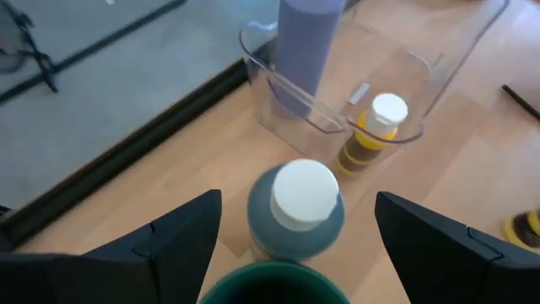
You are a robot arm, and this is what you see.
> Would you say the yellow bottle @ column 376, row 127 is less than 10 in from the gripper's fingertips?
Yes.
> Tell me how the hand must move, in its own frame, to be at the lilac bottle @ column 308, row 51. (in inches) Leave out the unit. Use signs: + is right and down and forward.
0.8, -2.3, 5.9
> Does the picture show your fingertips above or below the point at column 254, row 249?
Above.
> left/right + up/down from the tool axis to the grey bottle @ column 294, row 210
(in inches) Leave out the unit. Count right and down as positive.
0.0, 0.1
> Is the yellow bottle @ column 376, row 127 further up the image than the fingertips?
Yes.
